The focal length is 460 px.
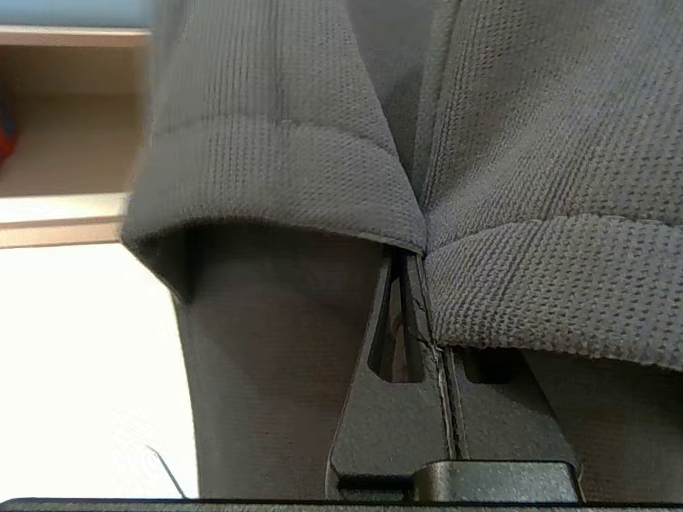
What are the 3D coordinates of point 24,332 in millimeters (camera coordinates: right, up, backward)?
(-549, -133, -852)

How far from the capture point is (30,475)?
694mm

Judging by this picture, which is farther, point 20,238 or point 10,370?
point 20,238

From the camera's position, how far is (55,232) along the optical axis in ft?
3.167

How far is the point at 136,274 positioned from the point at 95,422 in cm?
27.1

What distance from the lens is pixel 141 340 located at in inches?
33.46

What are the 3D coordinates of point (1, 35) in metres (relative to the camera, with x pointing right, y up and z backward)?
(-0.478, 0.312, -0.696)

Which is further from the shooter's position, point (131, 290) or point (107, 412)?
point (131, 290)

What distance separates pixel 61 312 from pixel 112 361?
154 millimetres

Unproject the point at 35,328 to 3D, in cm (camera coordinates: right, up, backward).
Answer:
(-53.6, -12.7, -85.9)

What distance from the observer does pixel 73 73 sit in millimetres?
1217

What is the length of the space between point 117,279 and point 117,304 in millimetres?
61

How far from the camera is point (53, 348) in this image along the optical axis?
83.4 centimetres

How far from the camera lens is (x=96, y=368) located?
0.809m

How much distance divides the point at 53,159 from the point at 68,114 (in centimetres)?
17.3

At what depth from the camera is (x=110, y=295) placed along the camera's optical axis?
0.911 meters

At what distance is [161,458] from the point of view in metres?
0.713

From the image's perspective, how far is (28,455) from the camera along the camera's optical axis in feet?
2.337

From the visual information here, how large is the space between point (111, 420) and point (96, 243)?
0.401m

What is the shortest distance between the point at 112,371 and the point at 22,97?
0.805 m
